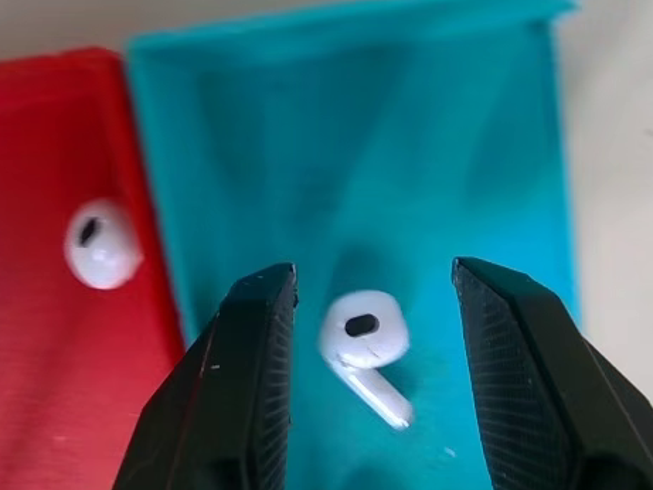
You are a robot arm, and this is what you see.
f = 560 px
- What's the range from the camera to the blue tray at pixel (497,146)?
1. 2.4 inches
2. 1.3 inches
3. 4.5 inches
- 3.
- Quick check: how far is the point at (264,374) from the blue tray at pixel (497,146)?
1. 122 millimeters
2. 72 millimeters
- 2.
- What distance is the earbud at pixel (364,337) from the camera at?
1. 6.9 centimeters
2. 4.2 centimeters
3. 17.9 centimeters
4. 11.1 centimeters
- 4.
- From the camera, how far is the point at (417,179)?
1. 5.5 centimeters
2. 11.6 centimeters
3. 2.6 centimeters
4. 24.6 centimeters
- 2.
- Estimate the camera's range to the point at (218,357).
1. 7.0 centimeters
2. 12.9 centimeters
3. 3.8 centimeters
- 1.
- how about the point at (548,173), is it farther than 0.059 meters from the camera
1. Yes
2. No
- 1.
